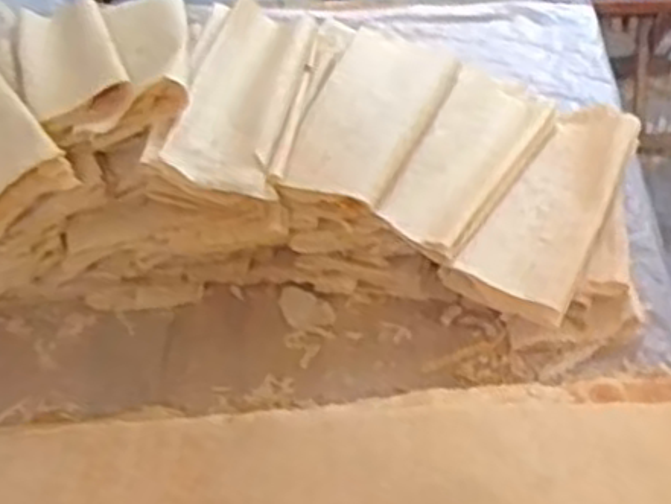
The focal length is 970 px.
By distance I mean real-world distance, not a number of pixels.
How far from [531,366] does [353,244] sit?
0.20 m

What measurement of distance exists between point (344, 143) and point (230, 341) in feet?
0.69

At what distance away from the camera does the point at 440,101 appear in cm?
101.6

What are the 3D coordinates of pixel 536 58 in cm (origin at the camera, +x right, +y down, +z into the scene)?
(24.3, -22.9, 120.0)

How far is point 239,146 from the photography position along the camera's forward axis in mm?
884

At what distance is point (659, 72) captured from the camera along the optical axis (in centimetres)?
199.5

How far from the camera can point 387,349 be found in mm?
888

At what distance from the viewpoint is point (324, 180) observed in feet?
2.88

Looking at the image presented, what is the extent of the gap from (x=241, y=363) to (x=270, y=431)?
0.10 m

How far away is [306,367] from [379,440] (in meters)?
0.12

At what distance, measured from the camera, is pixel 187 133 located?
883 millimetres

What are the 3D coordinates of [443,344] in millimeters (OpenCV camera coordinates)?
(99, 87, 883)

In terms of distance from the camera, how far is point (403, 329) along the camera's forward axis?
902 millimetres

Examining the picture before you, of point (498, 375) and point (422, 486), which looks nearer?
point (422, 486)

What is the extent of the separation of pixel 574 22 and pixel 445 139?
1.257 feet

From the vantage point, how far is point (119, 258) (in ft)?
3.02

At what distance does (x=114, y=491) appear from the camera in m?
0.75

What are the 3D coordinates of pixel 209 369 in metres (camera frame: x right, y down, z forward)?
(-0.115, 0.109, 0.883)

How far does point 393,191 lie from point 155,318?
0.26m
